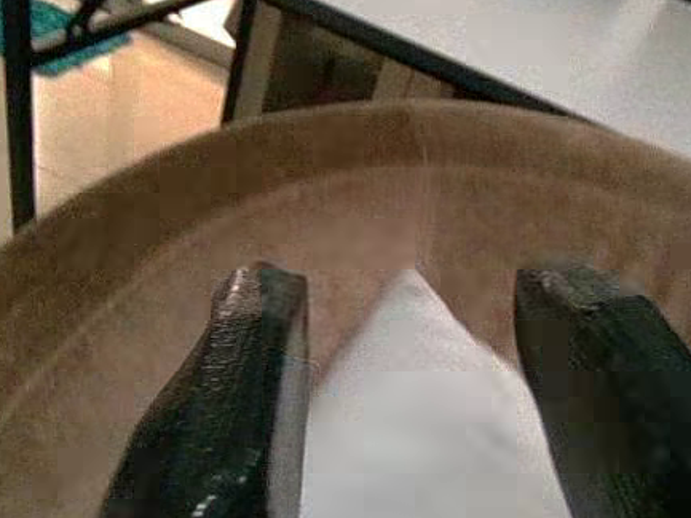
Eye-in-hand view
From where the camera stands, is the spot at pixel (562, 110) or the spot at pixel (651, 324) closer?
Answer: spot at pixel (651, 324)
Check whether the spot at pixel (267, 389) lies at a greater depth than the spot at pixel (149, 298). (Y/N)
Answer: N
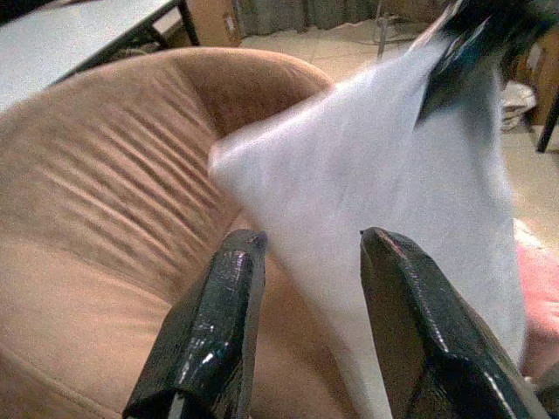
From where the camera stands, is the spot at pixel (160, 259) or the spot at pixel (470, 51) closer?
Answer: spot at pixel (470, 51)
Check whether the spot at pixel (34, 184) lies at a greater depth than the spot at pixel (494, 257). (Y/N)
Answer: Y
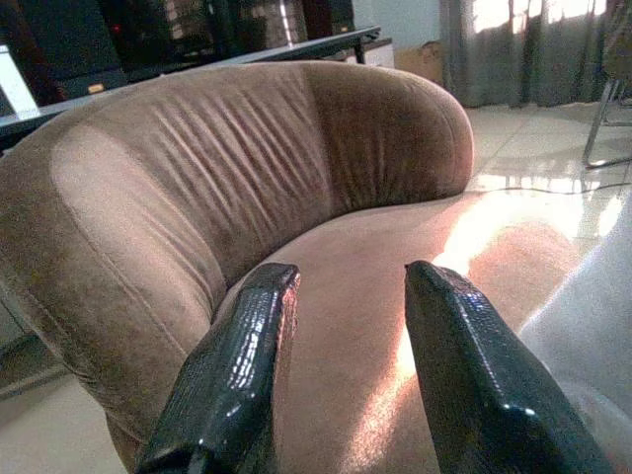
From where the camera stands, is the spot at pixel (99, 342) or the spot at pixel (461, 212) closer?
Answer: spot at pixel (99, 342)
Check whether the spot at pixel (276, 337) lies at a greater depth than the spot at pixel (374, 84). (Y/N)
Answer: N
